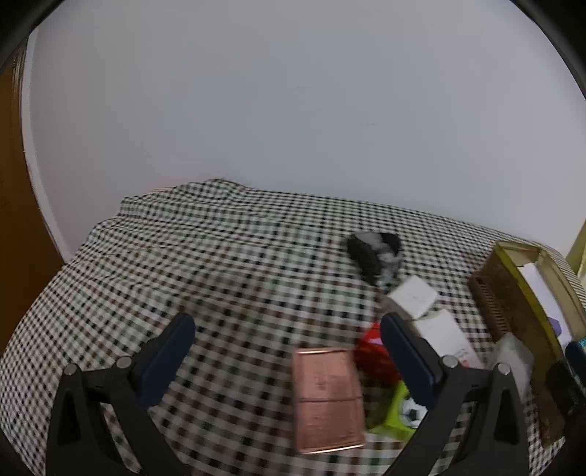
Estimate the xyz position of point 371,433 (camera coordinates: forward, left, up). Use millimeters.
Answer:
(101, -54, -119)

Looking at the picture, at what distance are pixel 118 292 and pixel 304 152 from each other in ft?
1.094

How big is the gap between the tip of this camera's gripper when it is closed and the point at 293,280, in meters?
0.082

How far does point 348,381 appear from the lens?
4.75 inches

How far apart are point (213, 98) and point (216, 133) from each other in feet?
0.220

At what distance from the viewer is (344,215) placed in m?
0.316

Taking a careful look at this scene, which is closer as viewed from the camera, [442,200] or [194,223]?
[194,223]

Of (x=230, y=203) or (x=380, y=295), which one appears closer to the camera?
(x=380, y=295)

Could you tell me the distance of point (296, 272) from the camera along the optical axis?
0.221m

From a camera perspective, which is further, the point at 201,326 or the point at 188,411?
the point at 201,326

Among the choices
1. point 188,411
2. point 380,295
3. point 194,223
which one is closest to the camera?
point 188,411

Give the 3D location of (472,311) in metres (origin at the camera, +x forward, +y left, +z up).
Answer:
(0.172, -0.197, -0.067)

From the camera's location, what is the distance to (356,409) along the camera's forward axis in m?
0.105

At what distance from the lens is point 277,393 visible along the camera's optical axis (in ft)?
0.417

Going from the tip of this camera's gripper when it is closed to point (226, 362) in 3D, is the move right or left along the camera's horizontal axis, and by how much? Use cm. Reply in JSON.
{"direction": "left", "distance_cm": 4.4}

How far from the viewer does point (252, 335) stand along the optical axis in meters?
0.164

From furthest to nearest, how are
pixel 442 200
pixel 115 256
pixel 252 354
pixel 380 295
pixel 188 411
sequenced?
pixel 442 200 > pixel 115 256 > pixel 380 295 > pixel 252 354 > pixel 188 411

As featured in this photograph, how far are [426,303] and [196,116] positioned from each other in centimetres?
44.0

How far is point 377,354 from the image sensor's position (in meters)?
0.125

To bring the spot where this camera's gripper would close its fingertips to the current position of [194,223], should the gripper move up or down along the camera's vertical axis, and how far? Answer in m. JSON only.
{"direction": "up", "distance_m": 0.070}

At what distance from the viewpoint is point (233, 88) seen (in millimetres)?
298

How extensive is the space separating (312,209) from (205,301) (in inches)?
8.18

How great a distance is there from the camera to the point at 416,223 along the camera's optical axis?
0.311 meters

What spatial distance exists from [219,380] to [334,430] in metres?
0.083

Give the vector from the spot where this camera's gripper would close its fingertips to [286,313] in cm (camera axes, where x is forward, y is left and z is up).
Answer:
(5.1, 0.0, -1.9)

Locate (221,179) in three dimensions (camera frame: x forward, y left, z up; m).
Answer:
(0.390, 0.121, 0.128)

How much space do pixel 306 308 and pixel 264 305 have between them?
36 millimetres
